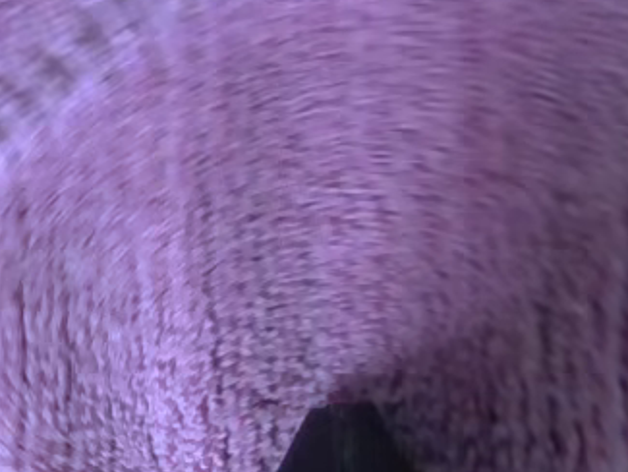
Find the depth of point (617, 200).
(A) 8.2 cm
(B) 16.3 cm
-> A
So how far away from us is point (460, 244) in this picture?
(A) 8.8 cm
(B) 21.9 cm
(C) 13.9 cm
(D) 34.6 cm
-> A
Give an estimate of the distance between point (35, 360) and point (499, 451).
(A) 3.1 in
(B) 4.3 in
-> A
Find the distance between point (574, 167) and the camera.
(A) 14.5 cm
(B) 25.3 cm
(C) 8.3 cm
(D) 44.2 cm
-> C
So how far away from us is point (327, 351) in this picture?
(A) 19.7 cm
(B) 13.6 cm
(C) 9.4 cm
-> C
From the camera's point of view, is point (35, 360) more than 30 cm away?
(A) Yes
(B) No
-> B
